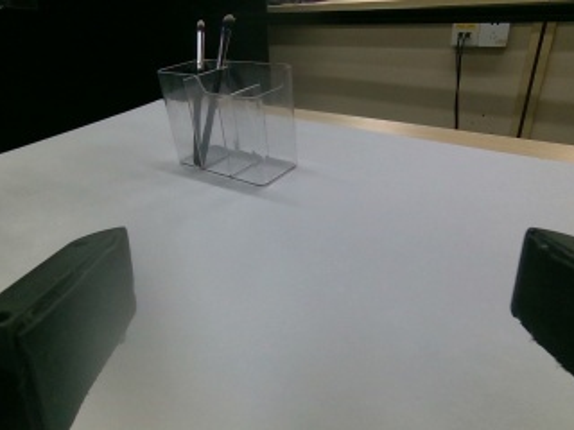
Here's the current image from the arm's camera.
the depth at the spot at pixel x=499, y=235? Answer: Approx. 27.4 cm.
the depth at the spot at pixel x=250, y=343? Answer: Approx. 21.3 cm.
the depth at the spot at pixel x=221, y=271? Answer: Approx. 26.8 cm.
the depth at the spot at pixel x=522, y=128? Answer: Approx. 134.4 cm.
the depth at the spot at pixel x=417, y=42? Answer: Approx. 137.6 cm.
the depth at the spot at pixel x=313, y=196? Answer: Approx. 34.7 cm.
